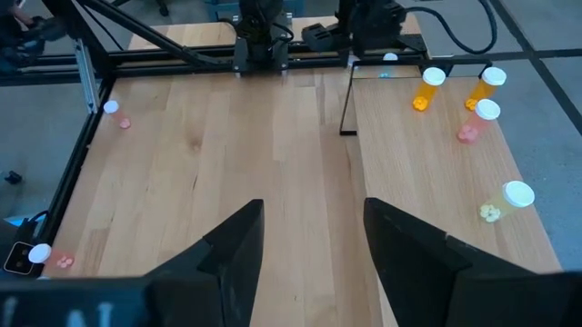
[INFO] the point at (291, 154) camera distance: 564 mm.
[INFO] measured depth of the point at (498, 168): 362 mm.
[INFO] lens-to-shelf stand orange bottles located at (427, 89) distance: 387 mm.
[INFO] the shelf stand orange bottles located at (427, 89) ↔ the point at (165, 186) distance: 467 mm.
[INFO] the point at (350, 218) distance from viewpoint: 494 mm.
[INFO] lens-to-point at (165, 186) distance: 540 mm.
[INFO] distance from the point at (426, 118) to the point at (350, 218): 200 mm.
[INFO] closer one (the point at (134, 246), the point at (492, 145)): The point at (492, 145).
